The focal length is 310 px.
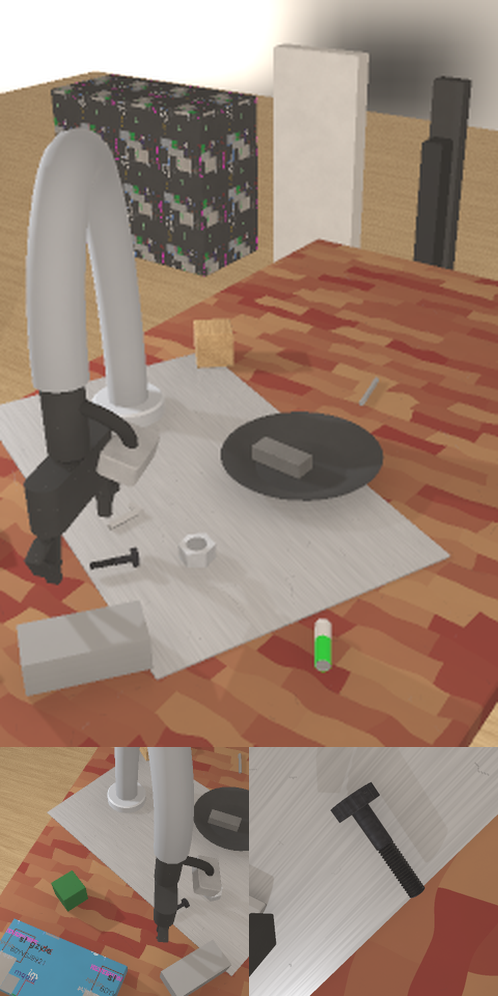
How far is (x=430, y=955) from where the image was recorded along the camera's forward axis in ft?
0.49

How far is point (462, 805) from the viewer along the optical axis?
127 millimetres

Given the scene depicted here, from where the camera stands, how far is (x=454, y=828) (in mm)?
130

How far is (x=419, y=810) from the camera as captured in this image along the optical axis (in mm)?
129

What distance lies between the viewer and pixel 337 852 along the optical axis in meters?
0.14

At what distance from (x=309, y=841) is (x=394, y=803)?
0.04 m

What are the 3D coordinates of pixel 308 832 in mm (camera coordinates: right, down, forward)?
(-28, -17, 138)

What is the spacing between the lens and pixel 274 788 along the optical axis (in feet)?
0.44

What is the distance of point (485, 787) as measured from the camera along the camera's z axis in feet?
0.41

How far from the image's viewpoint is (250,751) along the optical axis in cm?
13.1

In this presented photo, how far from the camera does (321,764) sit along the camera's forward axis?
5.08 inches

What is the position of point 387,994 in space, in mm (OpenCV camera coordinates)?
(7, 63, 159)

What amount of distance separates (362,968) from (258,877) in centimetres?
6.6

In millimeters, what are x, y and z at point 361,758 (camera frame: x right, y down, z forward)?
(-5, -45, 127)

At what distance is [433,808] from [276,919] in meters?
0.09
